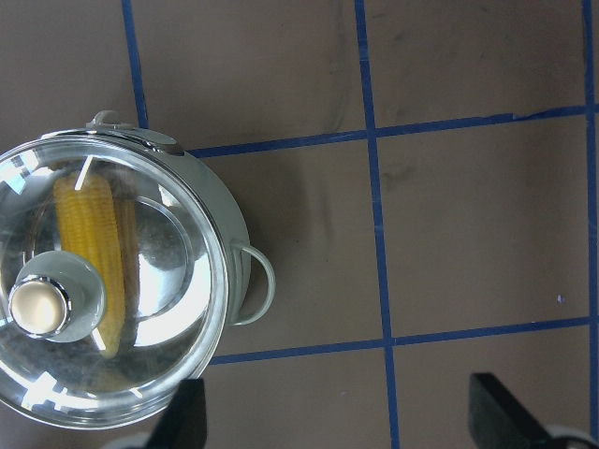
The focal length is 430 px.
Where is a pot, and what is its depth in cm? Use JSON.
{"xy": [127, 253], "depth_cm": 41.1}
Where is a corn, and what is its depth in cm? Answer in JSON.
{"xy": [86, 217], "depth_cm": 38.6}
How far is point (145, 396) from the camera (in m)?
0.385
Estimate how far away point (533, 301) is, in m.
0.494
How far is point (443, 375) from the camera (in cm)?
50.6
